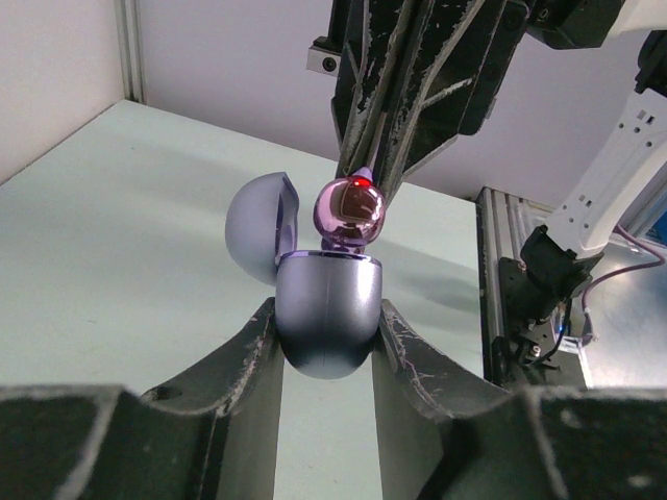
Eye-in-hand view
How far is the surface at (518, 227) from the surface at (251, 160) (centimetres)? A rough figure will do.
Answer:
Straight line: 50 cm.
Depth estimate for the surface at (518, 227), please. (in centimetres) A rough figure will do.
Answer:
The camera is 82 cm from the surface at (518, 227).
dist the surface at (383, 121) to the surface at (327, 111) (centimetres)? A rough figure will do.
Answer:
It's about 77 cm.
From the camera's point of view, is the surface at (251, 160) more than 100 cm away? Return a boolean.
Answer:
false
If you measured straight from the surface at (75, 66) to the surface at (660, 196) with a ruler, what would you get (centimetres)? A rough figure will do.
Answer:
That's roughly 103 cm.
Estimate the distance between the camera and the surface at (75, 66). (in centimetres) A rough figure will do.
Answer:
Somewhere near 72 cm.
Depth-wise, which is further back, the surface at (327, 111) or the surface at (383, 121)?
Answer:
The more distant is the surface at (327, 111).
